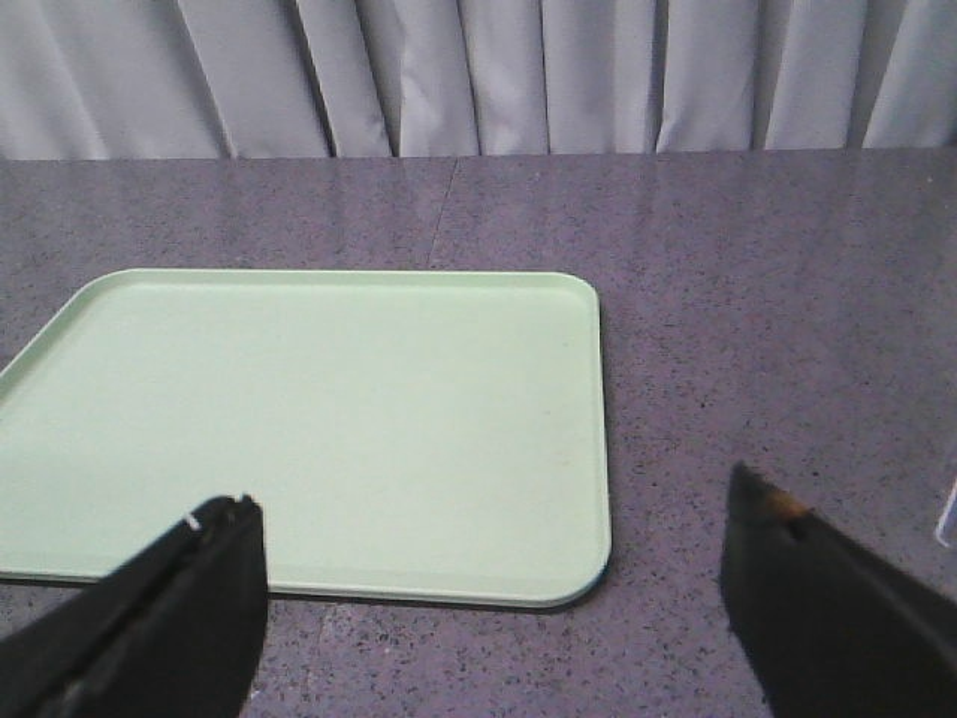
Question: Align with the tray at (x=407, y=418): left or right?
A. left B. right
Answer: A

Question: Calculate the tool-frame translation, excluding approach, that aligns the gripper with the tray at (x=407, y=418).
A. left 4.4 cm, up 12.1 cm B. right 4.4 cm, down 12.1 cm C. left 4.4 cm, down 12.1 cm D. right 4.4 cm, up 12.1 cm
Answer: C

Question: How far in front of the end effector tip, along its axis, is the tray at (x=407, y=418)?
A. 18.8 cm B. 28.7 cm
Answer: B

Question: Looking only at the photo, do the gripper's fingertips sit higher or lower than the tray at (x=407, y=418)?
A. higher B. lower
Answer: B

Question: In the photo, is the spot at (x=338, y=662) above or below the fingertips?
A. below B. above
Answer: A

